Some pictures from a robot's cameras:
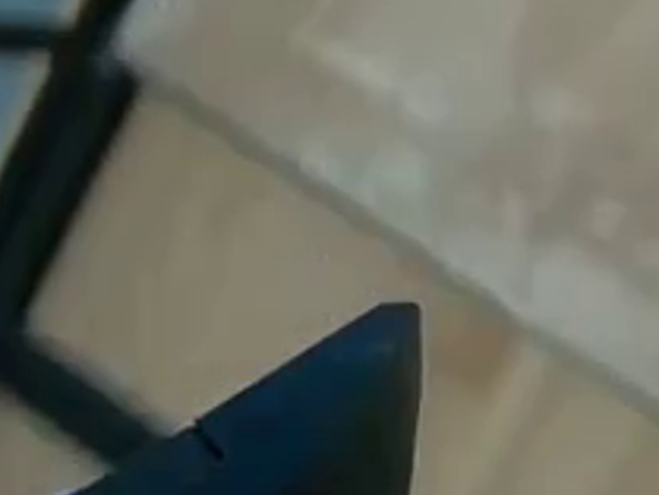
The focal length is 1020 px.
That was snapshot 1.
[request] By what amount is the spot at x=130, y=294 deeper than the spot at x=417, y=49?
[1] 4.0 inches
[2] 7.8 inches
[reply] [1]
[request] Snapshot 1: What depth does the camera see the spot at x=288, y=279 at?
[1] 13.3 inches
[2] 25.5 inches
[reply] [1]
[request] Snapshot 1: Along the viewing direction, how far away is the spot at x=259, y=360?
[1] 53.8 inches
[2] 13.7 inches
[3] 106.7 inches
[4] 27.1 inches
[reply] [2]
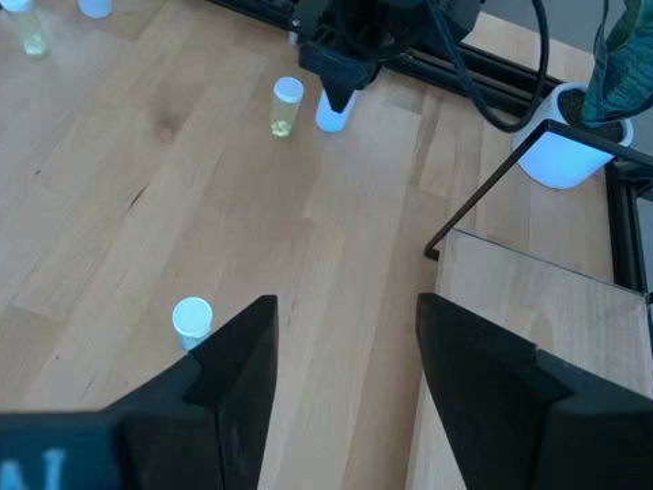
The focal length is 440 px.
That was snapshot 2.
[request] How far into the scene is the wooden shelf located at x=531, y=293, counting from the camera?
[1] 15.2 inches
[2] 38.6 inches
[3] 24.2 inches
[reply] [1]
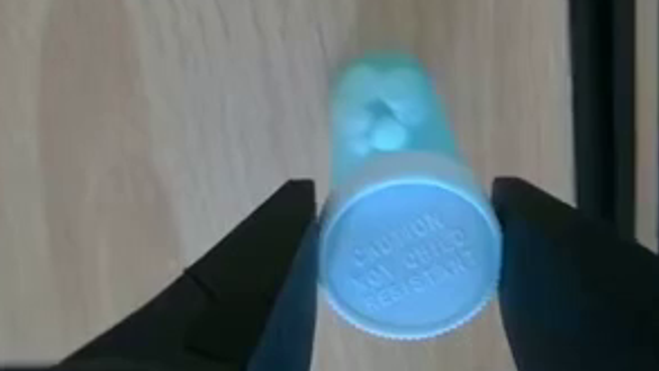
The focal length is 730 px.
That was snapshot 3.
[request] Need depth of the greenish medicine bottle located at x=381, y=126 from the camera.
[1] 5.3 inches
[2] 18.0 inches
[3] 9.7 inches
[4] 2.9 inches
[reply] [1]
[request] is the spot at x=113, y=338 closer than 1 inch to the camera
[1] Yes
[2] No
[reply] [2]
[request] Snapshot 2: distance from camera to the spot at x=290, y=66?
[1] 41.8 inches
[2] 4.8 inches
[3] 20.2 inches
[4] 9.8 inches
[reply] [3]
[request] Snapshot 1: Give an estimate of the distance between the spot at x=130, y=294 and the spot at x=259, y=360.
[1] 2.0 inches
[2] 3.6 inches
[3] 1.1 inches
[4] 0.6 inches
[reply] [1]
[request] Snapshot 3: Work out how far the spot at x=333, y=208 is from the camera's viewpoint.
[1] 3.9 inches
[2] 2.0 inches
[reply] [1]
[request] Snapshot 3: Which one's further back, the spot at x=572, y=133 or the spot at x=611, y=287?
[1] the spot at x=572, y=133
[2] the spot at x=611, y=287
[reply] [1]
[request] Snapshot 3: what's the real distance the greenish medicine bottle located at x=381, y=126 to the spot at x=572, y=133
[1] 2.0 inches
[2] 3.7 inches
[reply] [1]
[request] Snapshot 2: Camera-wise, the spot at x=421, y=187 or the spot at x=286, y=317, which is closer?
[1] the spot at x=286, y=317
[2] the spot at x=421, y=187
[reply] [1]
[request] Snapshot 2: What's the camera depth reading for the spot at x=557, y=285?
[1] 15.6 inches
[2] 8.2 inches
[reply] [1]
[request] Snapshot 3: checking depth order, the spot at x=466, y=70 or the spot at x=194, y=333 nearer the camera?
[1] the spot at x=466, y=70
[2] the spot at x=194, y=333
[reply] [2]
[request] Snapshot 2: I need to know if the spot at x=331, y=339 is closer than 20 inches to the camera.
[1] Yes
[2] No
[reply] [1]
